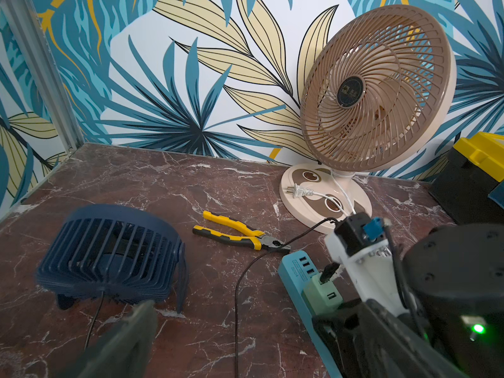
Relative to the green USB adapter near (x=321, y=293), tell me if the small dark blue desk fan near (x=108, y=252) is right or left in the image. Left.
Direction check: does moving the small dark blue desk fan near (x=108, y=252) to the light blue power strip near (x=294, y=271) mean going left or right in the image? Right.
Look at the light blue power strip near (x=294, y=271). Is the small dark blue desk fan near (x=108, y=252) farther from the camera than that, or closer? Closer.
Would the fingertips stop short of being level with the green USB adapter near (x=321, y=293) if the gripper moved 20 centimeters the way it points? Reply YES or NO. NO.
